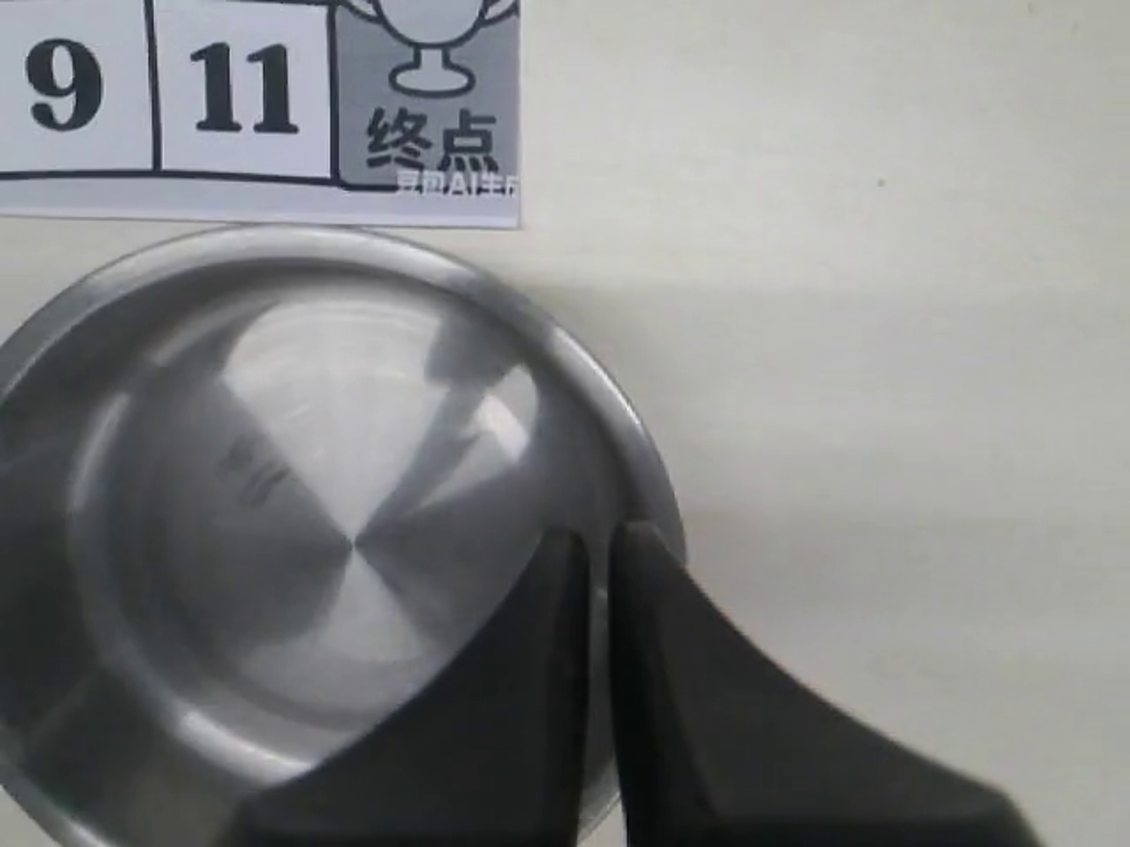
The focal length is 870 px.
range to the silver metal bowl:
244 millimetres
